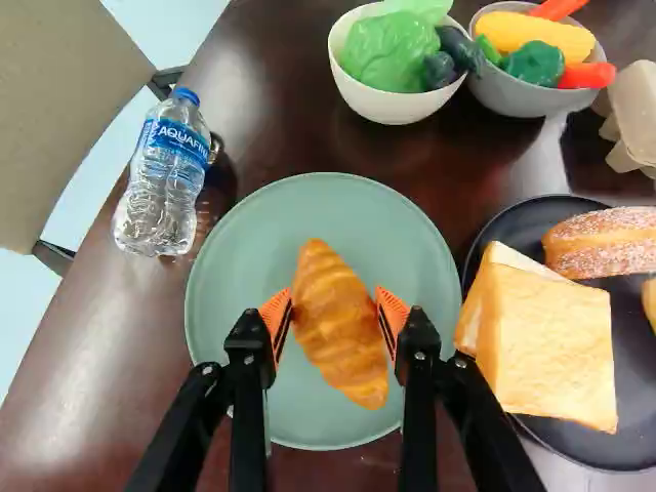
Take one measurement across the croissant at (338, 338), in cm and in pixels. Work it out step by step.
Actual size ≈ 13.0 cm
Endpoints: (317, 239), (352, 401)
Apparent size = √((352 - 317)² + (401 - 239)²) = 166 px
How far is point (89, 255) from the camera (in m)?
0.261
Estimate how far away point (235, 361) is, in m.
0.119
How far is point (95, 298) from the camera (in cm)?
24.5
